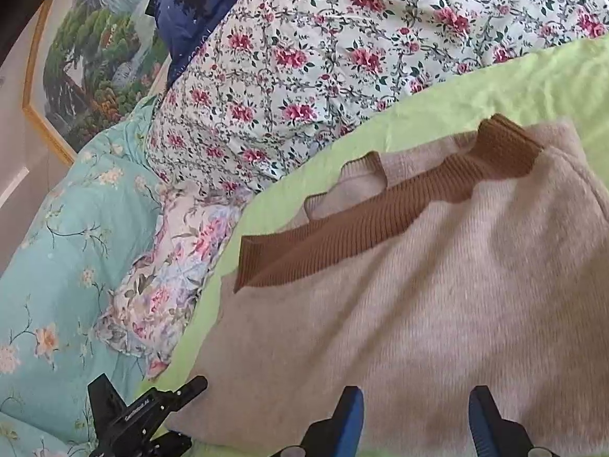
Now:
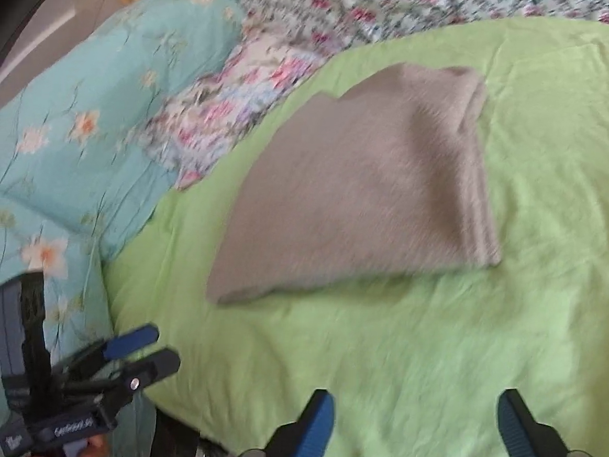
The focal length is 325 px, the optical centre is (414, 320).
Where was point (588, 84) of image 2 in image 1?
hidden
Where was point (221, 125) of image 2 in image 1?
[165, 312]
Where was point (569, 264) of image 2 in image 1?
out of view
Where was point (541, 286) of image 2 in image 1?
out of view
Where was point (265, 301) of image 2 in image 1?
out of view
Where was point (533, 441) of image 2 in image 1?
on the gripper
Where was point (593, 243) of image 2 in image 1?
out of view
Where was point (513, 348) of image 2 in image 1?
out of view
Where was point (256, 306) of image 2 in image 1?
out of view
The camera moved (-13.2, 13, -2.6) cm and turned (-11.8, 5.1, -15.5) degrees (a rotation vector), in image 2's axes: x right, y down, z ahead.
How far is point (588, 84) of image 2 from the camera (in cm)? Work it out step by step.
In image 1: hidden, so can't triangulate
Estimated depth: about 26.9 cm
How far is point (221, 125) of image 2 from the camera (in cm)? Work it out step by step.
In image 1: (165, 312)
Lens distortion: too large to triangulate
Estimated depth: about 47.2 cm
